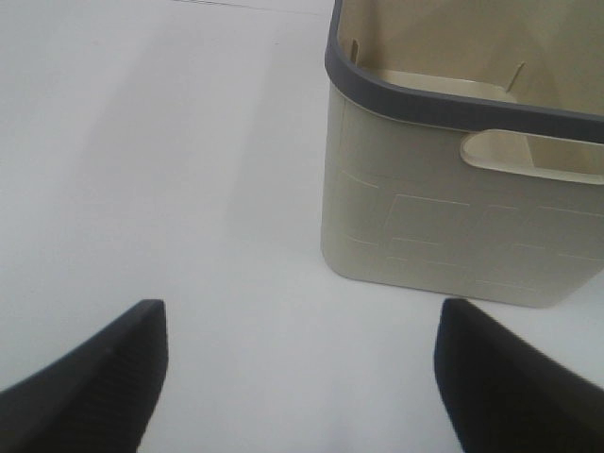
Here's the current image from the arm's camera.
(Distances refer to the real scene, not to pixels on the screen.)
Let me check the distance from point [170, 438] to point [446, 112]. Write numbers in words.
twenty-eight centimetres
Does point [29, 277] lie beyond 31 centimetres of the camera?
yes
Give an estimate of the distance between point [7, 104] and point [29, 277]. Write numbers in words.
twenty-three centimetres
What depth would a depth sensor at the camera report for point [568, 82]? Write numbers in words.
forty-five centimetres
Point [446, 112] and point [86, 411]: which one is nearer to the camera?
point [86, 411]
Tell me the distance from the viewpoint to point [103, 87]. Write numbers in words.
fifty-four centimetres
